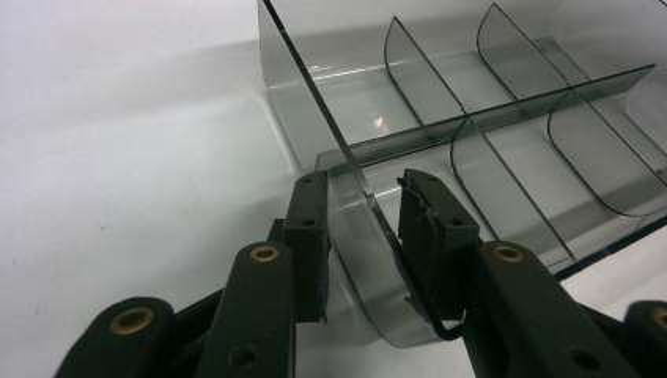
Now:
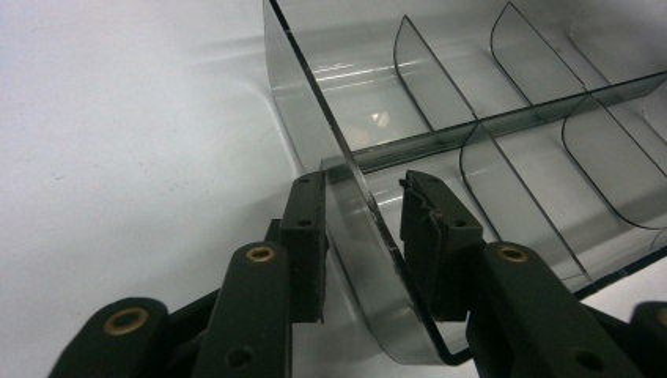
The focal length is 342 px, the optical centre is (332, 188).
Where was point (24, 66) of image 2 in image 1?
[79, 115]
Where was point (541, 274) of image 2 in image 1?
on the gripper
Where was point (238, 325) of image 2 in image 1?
on the gripper
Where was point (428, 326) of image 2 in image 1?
on the gripper
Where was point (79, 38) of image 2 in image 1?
[131, 83]
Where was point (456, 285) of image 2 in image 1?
on the gripper
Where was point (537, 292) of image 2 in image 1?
on the gripper
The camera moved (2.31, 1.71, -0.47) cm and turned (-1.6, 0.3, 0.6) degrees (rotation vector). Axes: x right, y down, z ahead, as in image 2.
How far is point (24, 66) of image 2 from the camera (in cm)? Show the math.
Same point in image 1: (79, 115)
Lens distortion: small
Without the rotation = (79, 115) rotated by (1.6, -0.3, -0.6) degrees = (74, 107)
Shift in x = 74 - 24 = 50 px
Pixels from centre = 74 - 332 = -258 px
Depth = (focal length * move right - pixels from centre * move ahead) / shift = (342 * 2.31 - (-258) * (-0.47)) / 50 = (790.02 - 121.26) / 50 = 668.76 / 50 = 13.4 cm
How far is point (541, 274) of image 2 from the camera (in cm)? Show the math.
Same point in image 1: it moves with the camera, so can't triangulate
Depth ~ 6.2 cm
